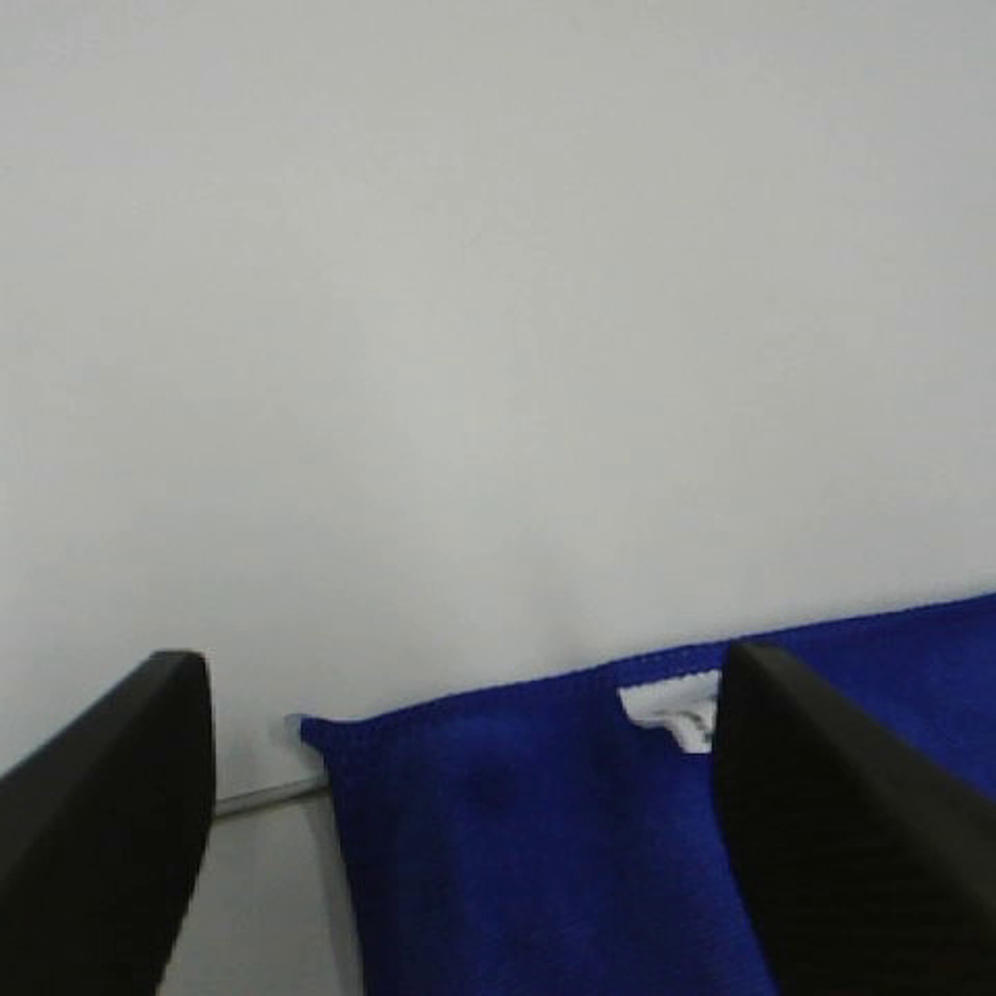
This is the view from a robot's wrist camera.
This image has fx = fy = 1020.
Prompt: Where in the image can you see the small white tag?
Response: [671, 712]

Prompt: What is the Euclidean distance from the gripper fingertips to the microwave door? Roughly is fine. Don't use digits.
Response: No microwave door in this image.

